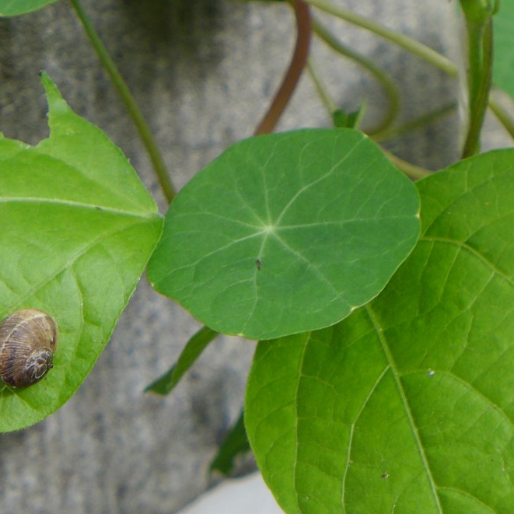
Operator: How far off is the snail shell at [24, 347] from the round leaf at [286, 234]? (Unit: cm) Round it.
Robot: I get 6 cm.
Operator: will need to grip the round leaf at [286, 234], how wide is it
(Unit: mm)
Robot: I'd put it at 55 mm.
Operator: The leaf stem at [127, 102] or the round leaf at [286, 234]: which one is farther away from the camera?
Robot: The leaf stem.
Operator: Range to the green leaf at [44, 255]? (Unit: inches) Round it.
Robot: Approximately 7 in.
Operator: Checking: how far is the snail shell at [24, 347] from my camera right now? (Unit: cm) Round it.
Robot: 16 cm.
